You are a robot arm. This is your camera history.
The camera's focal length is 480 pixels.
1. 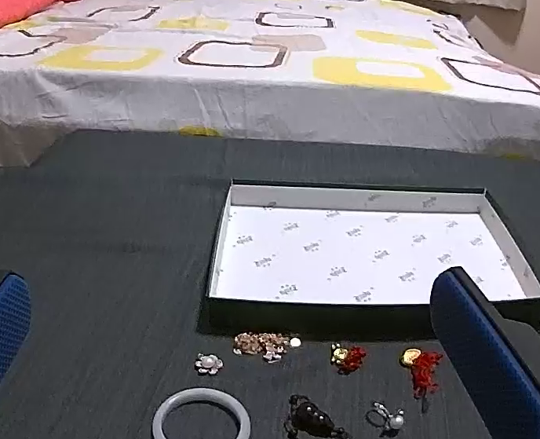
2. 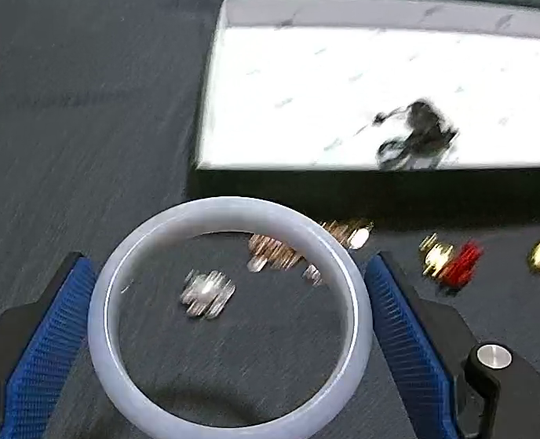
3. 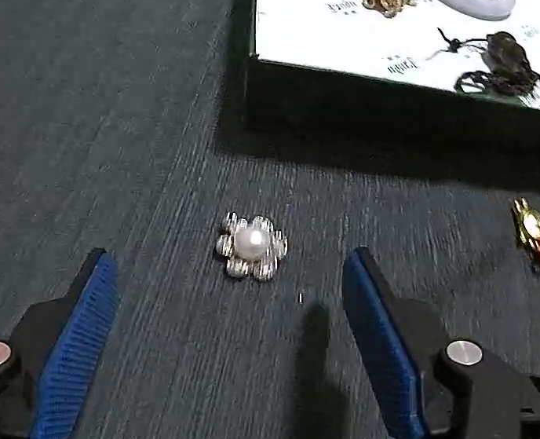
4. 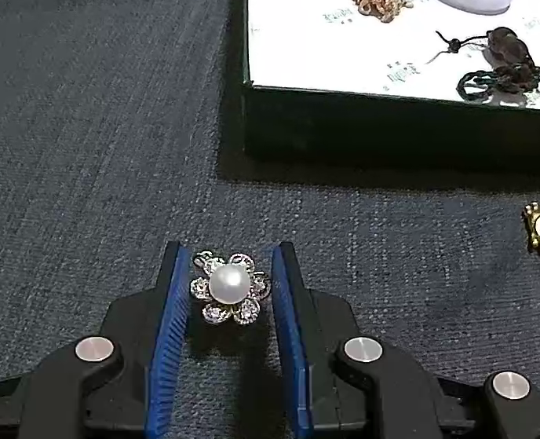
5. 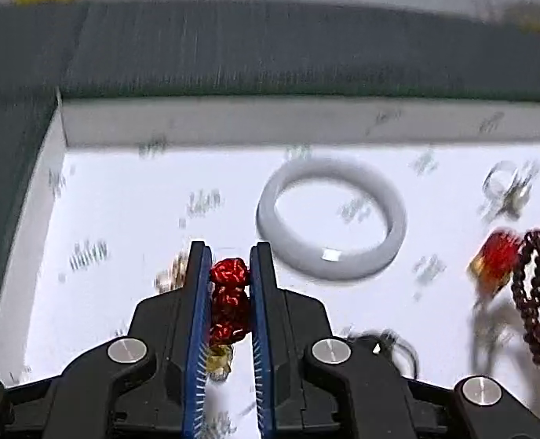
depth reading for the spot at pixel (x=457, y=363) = 182 mm
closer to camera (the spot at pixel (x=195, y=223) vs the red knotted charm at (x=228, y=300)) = the red knotted charm at (x=228, y=300)
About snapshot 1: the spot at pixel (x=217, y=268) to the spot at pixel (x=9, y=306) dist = 363 mm
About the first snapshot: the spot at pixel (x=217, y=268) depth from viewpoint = 462 mm
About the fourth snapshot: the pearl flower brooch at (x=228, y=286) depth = 122 mm
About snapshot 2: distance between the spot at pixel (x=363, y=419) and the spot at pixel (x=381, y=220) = 102 mm
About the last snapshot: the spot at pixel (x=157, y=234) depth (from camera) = 210 mm
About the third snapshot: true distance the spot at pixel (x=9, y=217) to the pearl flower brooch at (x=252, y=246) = 79 mm
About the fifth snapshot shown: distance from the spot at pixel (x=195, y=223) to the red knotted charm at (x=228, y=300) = 100 mm
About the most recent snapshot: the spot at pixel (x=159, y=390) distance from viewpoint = 77 mm
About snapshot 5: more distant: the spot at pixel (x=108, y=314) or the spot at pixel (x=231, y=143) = the spot at pixel (x=231, y=143)
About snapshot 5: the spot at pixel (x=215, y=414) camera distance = 160 mm
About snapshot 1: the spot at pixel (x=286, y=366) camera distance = 389 mm
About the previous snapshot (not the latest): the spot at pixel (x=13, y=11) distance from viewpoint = 214 mm
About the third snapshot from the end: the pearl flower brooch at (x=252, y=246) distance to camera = 146 mm
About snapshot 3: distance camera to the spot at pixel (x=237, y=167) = 167 mm
